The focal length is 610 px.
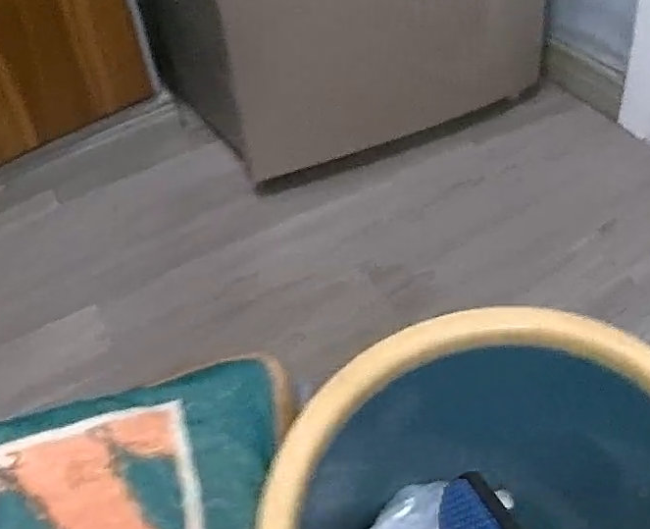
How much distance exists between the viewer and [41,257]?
0.800m

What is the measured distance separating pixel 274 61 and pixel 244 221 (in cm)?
22.4

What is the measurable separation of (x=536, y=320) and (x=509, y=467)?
134mm

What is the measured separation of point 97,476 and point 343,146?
0.644m

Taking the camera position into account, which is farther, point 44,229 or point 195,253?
point 44,229

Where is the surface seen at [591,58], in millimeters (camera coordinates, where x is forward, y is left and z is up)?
(966, -490, 368)

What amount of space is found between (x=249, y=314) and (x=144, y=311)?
0.433ft

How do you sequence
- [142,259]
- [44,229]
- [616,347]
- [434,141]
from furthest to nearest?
[434,141], [44,229], [142,259], [616,347]

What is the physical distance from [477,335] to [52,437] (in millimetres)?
255

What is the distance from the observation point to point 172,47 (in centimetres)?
89.2

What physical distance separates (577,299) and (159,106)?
27.43 inches

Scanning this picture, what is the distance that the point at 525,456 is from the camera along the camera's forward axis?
391 mm

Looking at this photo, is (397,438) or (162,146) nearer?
(397,438)

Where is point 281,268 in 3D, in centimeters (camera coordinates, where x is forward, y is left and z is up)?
(75.3, 5.4, -0.5)

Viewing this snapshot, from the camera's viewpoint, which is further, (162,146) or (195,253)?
(162,146)

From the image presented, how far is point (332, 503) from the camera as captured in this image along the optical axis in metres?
0.326

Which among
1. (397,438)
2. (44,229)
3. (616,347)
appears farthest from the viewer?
(44,229)

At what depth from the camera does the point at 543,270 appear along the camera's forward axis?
73.2 cm

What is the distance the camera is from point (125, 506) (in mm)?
291

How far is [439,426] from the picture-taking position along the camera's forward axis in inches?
14.58

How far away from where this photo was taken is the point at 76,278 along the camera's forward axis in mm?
766

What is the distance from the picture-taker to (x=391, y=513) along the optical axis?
39.3cm

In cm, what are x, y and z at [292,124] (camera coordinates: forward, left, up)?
(79.5, 3.9, 18.7)
